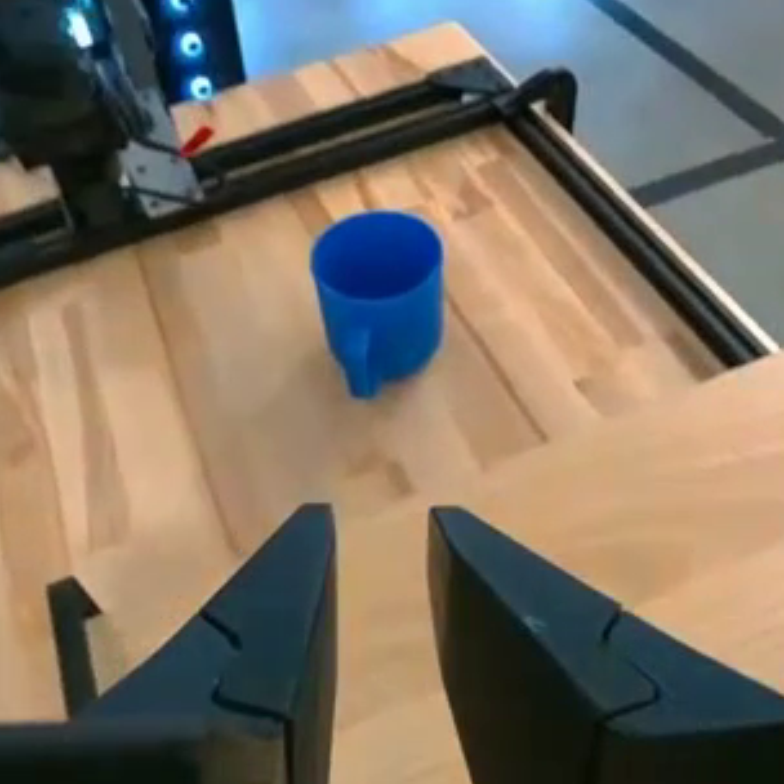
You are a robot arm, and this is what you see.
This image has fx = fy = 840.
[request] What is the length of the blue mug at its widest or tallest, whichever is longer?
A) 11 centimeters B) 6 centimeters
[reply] A
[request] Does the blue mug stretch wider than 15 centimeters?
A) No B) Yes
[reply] A
